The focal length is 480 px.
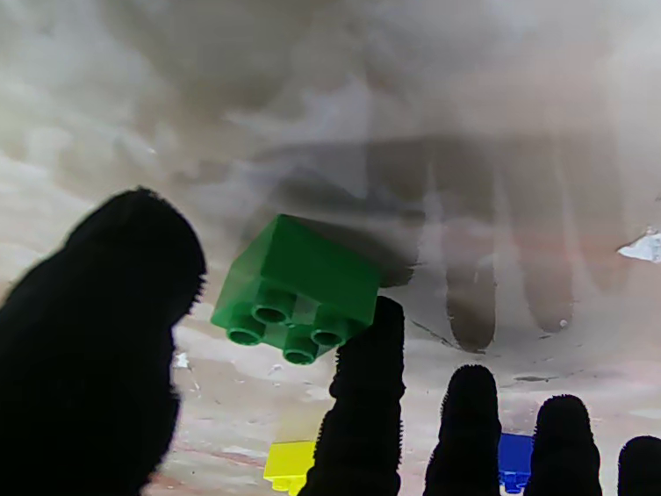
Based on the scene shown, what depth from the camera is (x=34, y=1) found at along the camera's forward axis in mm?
97

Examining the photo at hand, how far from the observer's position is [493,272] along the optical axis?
134 millimetres

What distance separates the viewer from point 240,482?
387mm

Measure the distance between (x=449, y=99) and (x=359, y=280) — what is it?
2.21 inches

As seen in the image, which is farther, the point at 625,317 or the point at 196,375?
the point at 196,375

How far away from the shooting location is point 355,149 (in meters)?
0.109

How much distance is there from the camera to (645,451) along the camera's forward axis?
11.9 centimetres

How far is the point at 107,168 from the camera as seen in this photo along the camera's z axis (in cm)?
12.7

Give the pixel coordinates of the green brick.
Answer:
(297, 291)

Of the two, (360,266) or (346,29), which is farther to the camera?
(360,266)

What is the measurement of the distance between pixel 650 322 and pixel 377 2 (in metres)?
0.131

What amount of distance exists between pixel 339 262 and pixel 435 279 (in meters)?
0.031

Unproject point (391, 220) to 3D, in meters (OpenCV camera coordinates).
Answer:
(0.016, -0.007, 0.124)

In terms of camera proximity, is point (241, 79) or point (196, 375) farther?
point (196, 375)

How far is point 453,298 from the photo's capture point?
147mm

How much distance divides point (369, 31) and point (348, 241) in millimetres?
59

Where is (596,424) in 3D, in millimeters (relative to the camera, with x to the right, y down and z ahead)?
(132, 88, 214)

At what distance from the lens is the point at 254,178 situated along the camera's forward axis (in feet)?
0.398
